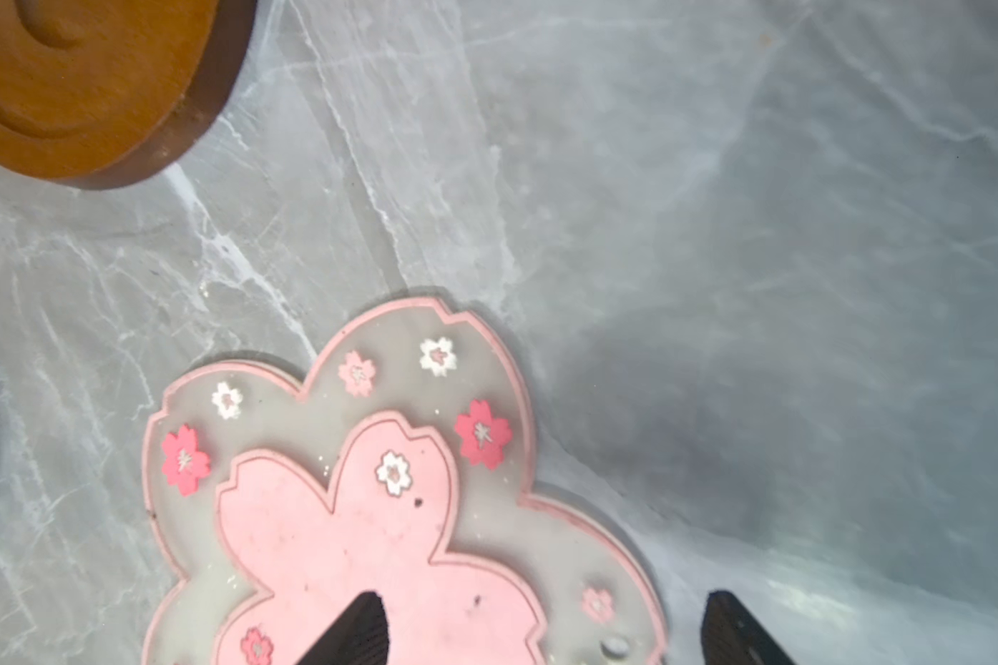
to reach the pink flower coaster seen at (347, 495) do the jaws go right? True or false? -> False.
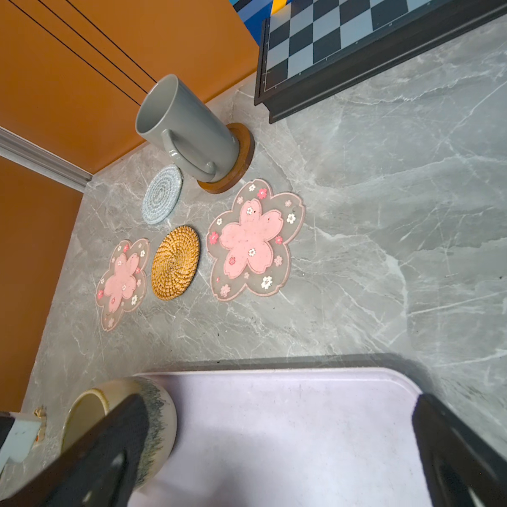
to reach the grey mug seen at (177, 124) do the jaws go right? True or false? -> False.
